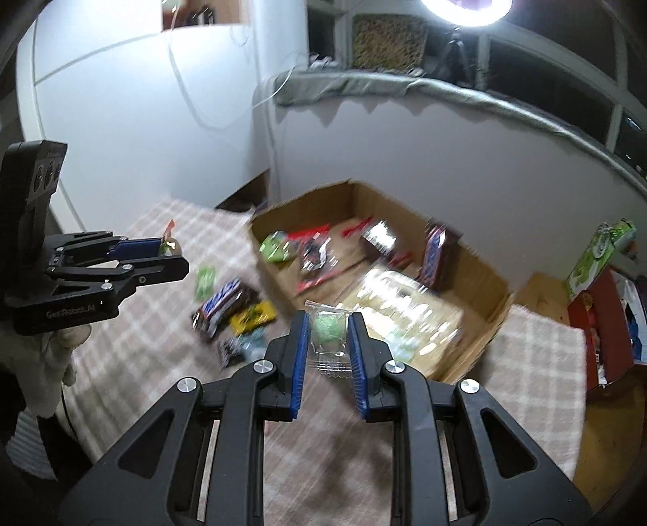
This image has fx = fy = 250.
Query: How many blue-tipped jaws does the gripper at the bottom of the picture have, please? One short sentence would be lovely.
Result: The gripper has two blue-tipped jaws.
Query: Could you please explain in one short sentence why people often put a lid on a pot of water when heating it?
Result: A lid traps heat, so the water boils sooner.
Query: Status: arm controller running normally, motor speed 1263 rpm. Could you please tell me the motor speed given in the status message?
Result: 1263 rpm
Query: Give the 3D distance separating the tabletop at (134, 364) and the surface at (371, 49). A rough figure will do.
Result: 141 cm.
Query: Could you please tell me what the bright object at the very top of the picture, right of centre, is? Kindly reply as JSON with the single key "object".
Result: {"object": "ring light"}
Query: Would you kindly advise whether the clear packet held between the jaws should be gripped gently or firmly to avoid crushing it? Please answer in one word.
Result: Gently
